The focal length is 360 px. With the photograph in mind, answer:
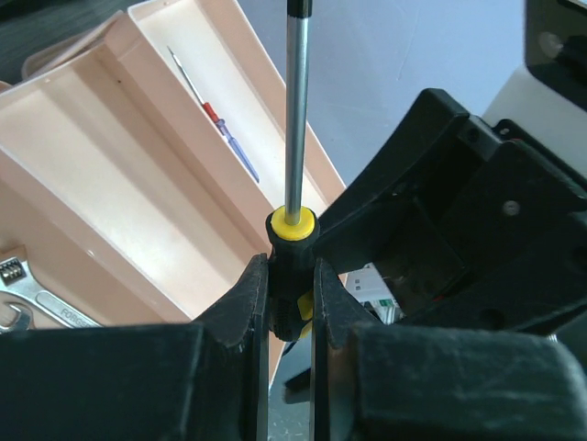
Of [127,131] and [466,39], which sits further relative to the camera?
[466,39]

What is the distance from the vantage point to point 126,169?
0.370m

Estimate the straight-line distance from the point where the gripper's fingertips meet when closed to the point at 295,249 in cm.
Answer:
3.0

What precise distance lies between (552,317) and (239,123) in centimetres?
38.4

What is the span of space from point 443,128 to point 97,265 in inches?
17.38

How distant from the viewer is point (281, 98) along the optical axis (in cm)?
47.4

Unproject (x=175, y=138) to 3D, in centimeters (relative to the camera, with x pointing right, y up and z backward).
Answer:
(-13.2, 9.3, -40.0)

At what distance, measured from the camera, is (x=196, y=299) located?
409 millimetres

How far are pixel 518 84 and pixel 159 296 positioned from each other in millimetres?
320

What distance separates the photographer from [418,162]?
15.1 centimetres

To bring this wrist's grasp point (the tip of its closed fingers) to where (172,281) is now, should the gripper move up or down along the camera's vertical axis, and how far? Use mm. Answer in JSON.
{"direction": "down", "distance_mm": 47}

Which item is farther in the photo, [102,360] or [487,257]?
[487,257]

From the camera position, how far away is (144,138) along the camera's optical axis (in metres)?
0.393

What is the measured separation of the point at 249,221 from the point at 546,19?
12.95 inches

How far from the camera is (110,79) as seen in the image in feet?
1.230

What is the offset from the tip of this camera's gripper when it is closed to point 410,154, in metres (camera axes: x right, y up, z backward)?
(0.052, 0.045, -0.003)

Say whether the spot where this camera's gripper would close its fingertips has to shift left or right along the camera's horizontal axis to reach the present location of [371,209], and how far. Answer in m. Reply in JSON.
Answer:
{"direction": "right", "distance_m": 0.037}

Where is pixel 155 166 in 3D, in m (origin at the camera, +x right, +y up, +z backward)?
(-0.154, 0.061, -0.399)

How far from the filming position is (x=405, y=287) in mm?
187

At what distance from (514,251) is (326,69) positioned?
0.607 meters

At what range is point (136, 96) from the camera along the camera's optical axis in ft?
1.278

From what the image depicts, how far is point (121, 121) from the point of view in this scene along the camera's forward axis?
37.6cm

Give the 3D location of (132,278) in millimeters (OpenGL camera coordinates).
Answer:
(-149, -52, -331)

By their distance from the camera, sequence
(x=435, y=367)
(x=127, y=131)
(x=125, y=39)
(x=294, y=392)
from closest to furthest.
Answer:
(x=435, y=367), (x=294, y=392), (x=125, y=39), (x=127, y=131)

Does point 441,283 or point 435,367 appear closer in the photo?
point 435,367

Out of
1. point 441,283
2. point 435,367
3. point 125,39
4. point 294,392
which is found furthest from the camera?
point 125,39

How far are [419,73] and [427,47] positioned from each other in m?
0.045
